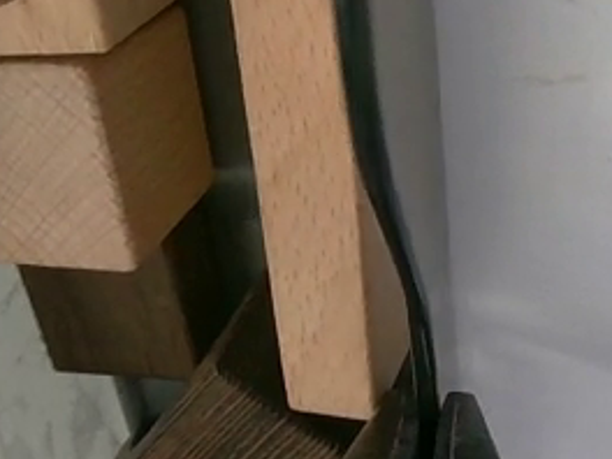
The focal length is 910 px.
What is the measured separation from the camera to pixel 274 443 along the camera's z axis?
0.14 m

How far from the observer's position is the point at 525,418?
0.570ft

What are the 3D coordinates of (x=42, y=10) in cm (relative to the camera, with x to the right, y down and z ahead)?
(-3.1, -2.6, 11.8)

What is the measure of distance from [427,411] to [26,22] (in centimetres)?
7.3

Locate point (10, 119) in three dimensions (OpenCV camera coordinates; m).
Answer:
(-0.037, -0.014, 0.127)

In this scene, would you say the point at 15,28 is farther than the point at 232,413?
No

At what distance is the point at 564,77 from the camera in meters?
0.14

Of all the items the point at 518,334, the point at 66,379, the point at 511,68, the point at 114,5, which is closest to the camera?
the point at 114,5

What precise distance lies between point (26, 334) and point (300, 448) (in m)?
0.08

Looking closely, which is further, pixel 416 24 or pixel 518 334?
pixel 518 334

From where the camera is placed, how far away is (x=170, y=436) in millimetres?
144

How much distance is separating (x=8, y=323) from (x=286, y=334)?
8.2cm

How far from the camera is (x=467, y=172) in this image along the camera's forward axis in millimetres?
151

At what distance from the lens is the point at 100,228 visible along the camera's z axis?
13.1 cm

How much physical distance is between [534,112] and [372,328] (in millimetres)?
45

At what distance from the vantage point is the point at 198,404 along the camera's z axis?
0.14 meters

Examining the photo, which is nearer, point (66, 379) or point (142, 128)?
point (142, 128)

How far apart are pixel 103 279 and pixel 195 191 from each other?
0.83 inches

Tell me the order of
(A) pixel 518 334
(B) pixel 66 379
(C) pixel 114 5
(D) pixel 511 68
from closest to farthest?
(C) pixel 114 5
(D) pixel 511 68
(A) pixel 518 334
(B) pixel 66 379

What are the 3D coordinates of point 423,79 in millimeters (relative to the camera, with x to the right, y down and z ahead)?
(18, -22, 138)

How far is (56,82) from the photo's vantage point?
122 mm

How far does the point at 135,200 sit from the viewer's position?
0.13m

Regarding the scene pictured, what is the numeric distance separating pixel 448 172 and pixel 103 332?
0.206ft
